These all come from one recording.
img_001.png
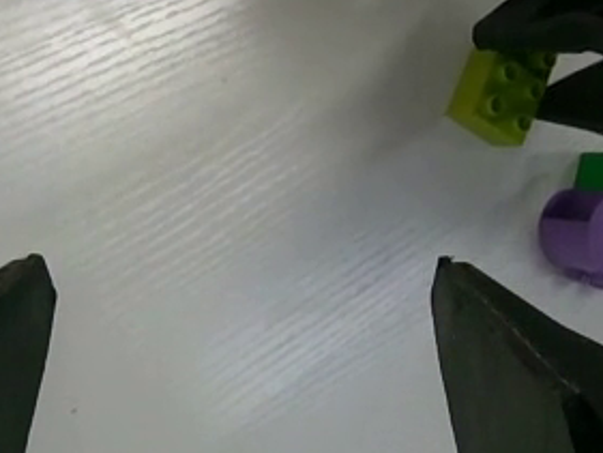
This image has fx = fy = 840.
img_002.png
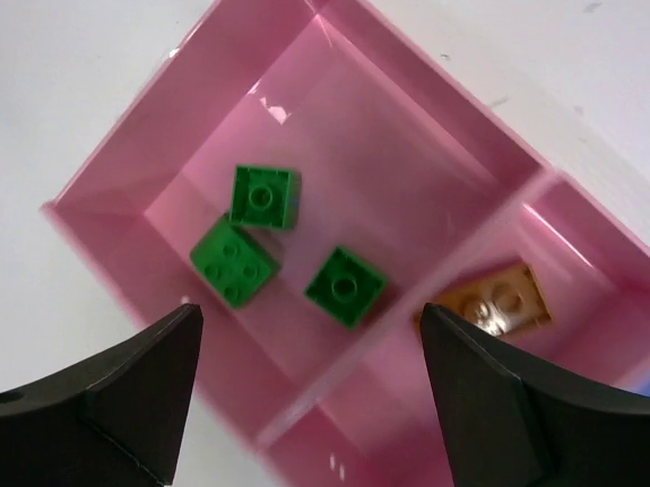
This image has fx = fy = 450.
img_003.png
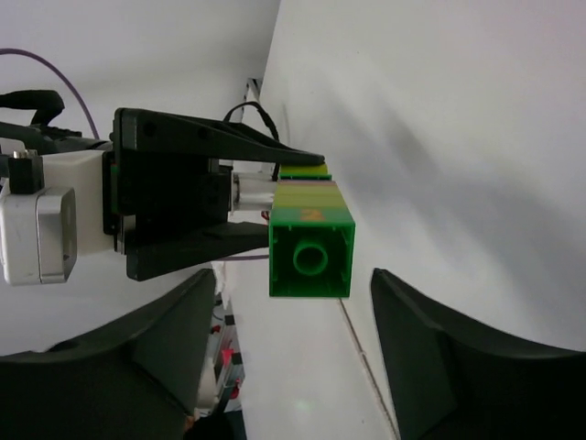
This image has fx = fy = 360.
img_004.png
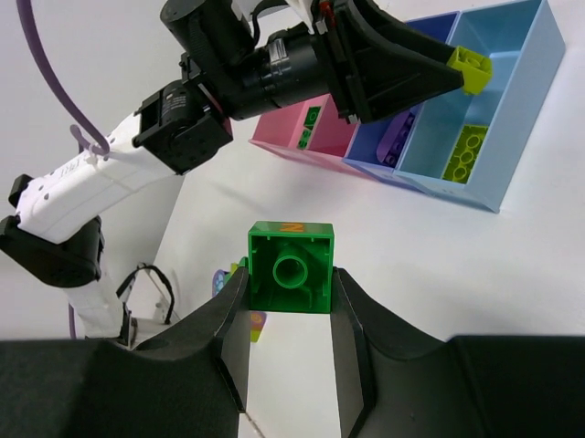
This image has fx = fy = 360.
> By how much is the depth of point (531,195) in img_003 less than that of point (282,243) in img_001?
11.5 centimeters
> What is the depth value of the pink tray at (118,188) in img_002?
23.3 centimeters
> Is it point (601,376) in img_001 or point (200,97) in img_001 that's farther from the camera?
point (200,97) in img_001
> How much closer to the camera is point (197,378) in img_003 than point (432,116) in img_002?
11.8 centimeters
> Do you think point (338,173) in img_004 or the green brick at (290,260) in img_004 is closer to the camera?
the green brick at (290,260) in img_004
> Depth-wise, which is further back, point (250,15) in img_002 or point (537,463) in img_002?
point (250,15) in img_002
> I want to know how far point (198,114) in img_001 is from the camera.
31.9 centimeters
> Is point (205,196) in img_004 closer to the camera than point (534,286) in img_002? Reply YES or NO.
NO
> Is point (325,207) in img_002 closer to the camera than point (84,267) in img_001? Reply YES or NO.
YES
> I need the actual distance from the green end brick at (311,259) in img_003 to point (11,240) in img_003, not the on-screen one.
13.1 centimeters
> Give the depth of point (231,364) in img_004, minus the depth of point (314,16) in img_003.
-42.8 centimeters
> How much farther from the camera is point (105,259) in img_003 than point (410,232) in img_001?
79.4 centimeters
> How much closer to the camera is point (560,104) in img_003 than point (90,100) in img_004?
63.9 centimeters
